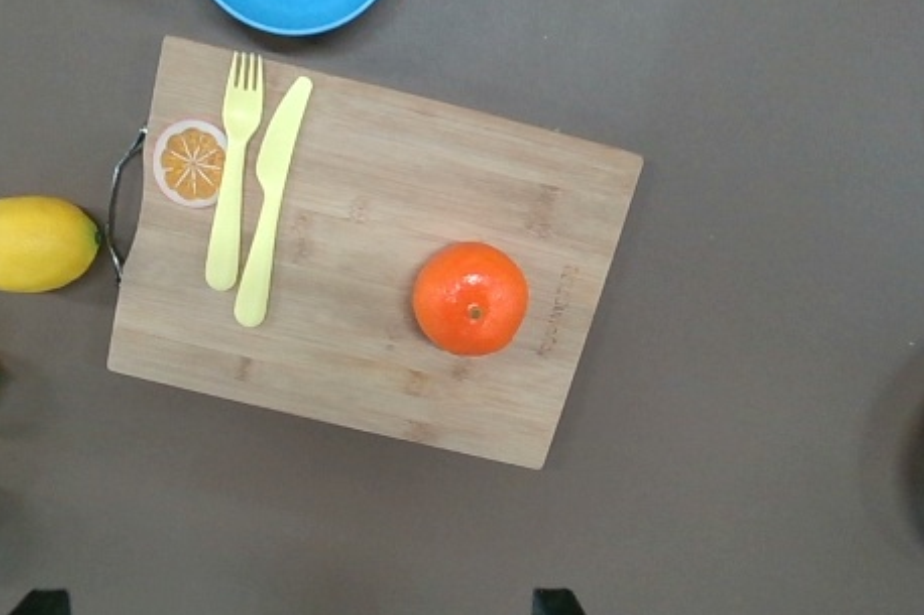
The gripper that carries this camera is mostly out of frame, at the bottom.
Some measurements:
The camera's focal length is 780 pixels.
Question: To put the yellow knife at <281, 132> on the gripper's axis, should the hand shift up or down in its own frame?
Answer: up

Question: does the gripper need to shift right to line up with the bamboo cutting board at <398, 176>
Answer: Yes

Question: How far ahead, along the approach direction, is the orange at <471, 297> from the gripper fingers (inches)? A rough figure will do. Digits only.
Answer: 13

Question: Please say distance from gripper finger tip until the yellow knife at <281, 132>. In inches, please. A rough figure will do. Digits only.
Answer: 16

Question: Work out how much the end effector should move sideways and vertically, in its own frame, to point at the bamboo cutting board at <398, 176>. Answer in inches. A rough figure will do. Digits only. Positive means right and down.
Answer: (+2, -5)

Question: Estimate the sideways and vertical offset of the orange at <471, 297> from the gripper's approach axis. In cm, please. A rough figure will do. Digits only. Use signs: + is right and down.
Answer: (+8, -4)

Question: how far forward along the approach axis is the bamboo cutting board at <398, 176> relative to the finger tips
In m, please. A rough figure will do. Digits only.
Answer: 0.38

